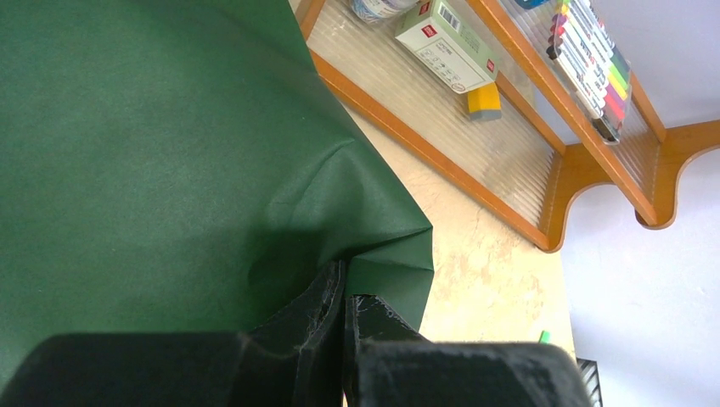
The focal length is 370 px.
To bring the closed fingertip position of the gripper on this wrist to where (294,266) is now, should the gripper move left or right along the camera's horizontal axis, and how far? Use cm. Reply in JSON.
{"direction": "left", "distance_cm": 2.3}

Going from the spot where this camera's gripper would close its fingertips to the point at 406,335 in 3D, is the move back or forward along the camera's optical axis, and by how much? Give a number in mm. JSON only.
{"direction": "back", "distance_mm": 73}

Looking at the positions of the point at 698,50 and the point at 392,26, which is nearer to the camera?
the point at 392,26

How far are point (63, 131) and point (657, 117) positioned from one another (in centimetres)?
62.7

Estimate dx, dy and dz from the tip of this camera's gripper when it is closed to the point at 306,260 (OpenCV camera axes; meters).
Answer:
(-0.018, -0.001, 0.008)

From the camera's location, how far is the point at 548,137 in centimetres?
59.8

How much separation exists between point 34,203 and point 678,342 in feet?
2.554

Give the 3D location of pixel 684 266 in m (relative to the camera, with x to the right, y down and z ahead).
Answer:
(0.471, 0.088, 0.533)

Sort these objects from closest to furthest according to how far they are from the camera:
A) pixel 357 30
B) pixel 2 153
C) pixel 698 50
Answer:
pixel 2 153, pixel 357 30, pixel 698 50

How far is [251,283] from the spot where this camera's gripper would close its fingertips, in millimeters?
42

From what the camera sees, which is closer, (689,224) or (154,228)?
(154,228)

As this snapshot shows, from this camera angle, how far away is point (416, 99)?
17.09 inches

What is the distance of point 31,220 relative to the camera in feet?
0.471

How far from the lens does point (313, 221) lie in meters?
0.155

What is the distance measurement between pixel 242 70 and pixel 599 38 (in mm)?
373

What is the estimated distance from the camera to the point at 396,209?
154mm

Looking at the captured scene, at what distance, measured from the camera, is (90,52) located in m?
0.139

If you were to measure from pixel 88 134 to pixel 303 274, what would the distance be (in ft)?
0.333

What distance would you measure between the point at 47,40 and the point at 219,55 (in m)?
0.063

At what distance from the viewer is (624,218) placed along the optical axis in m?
0.580

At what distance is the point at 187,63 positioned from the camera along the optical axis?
14.3 cm

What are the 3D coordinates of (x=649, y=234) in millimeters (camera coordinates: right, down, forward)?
(439, 42, 559)

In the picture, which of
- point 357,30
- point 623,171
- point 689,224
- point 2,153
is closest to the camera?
point 2,153

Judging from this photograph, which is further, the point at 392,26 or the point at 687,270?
the point at 687,270

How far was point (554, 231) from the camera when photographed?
573mm

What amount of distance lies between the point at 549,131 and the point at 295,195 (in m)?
0.569

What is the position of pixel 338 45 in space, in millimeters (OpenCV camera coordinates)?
(-27, -165, 370)
